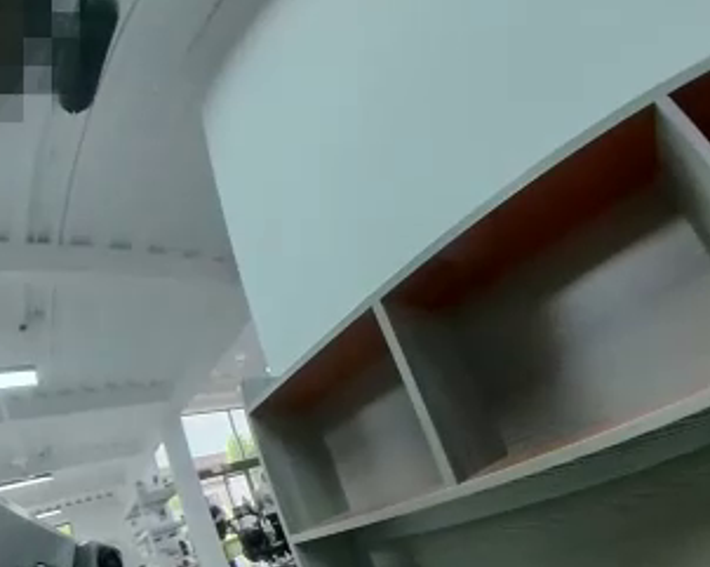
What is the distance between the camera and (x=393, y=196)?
55.6 centimetres

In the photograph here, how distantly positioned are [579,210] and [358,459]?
468mm

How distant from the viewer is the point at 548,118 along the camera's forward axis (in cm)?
41.2

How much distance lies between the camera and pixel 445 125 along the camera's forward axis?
0.513m

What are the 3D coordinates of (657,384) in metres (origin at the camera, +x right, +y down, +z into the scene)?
(0.303, 0.078, 0.272)

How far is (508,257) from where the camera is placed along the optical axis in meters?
0.390

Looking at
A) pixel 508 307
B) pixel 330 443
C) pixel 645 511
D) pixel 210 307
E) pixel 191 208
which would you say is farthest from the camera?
pixel 210 307

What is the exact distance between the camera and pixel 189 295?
257.2cm

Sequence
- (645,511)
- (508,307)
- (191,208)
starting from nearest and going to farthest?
1. (645,511)
2. (508,307)
3. (191,208)

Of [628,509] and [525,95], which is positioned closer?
[628,509]

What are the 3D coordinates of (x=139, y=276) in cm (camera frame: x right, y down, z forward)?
(-133.3, -11.2, 213.3)

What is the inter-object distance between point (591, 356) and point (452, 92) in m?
0.413

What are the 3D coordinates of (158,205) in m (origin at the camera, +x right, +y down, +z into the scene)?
(-1.092, -0.485, 1.982)

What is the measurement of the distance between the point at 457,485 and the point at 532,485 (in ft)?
0.421

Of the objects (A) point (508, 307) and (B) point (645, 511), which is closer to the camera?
(B) point (645, 511)

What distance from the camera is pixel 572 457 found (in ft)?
0.695

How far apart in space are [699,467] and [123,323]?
311.3 centimetres

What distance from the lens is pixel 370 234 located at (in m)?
0.575

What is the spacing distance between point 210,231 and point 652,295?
2382mm

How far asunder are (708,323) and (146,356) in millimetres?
3584

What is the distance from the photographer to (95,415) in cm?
308.7

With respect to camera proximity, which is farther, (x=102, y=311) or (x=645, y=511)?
(x=102, y=311)

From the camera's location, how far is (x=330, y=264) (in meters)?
0.630
